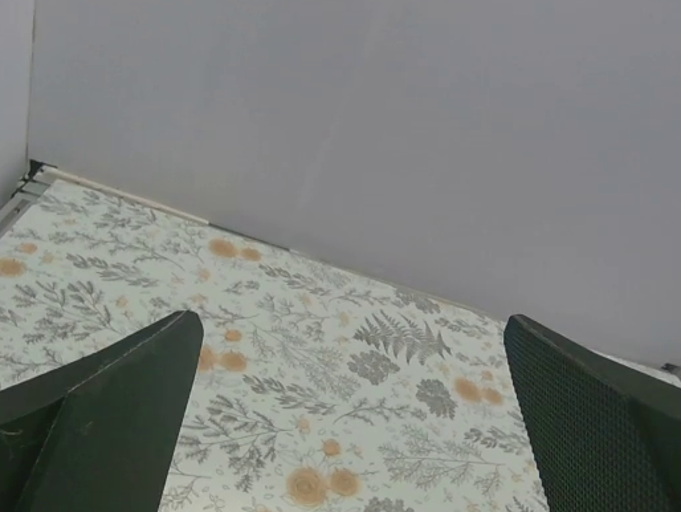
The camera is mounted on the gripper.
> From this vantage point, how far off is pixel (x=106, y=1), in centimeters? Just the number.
61.7
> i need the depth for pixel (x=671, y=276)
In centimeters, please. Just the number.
86.4
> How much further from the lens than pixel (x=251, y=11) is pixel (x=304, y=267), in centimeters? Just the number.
14.4
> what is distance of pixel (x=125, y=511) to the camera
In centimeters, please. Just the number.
10.4
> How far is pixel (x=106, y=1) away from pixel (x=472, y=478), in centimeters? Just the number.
69.6
